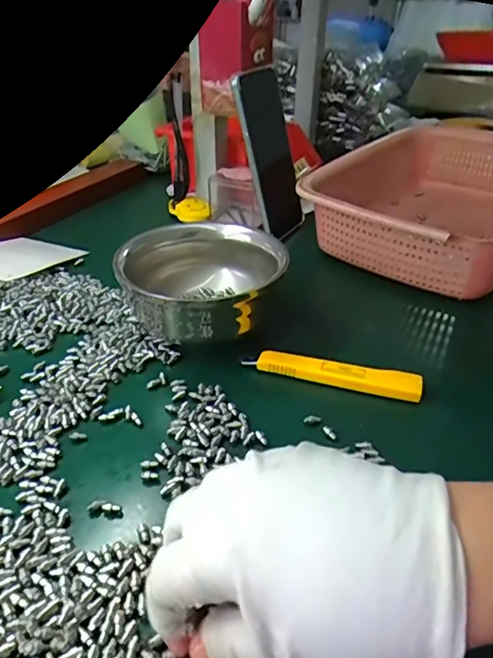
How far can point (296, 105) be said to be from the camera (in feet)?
2.596

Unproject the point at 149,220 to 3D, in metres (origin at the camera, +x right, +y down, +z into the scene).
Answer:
(-0.115, -0.127, 0.598)

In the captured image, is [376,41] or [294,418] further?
[376,41]

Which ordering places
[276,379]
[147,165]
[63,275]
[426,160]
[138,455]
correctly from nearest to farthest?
[138,455], [276,379], [63,275], [426,160], [147,165]

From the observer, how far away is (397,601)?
156 mm

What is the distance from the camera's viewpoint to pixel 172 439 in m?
0.310

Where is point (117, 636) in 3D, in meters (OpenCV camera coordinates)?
(-0.055, 0.131, 0.216)

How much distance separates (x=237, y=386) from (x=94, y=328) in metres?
0.135

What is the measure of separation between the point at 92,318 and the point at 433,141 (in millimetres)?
450

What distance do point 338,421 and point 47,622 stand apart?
0.629 feet

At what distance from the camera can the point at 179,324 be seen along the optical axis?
0.358 m

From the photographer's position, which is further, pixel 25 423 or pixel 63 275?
pixel 63 275

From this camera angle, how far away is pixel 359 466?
0.201 meters

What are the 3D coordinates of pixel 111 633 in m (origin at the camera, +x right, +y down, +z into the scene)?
(-0.058, 0.130, 0.217)

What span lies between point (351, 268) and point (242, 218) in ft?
0.556

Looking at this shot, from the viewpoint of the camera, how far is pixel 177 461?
295 mm

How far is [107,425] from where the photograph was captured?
0.322 meters

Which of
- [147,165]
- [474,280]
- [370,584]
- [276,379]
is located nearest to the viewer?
[370,584]

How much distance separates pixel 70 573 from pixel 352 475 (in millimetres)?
144

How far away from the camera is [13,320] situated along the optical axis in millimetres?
410

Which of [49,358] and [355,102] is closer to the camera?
[49,358]

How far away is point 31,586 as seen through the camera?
23.4cm

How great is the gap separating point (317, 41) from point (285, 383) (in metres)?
0.581
